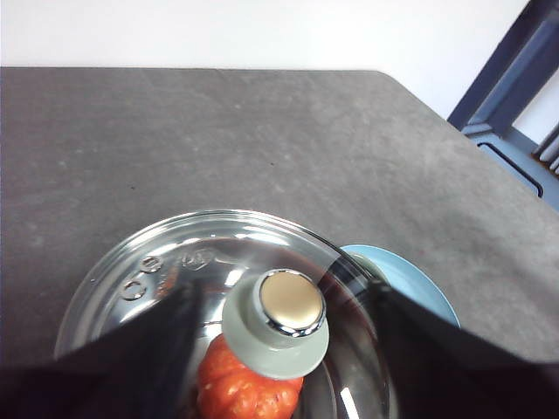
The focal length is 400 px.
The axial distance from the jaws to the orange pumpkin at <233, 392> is 9.0 centimetres.
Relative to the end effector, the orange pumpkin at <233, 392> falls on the left.
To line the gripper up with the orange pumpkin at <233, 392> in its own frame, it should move 3.5 centimetres left and 13.4 centimetres down.
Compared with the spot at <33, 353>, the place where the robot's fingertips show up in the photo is higher.
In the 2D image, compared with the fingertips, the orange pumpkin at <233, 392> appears lower.
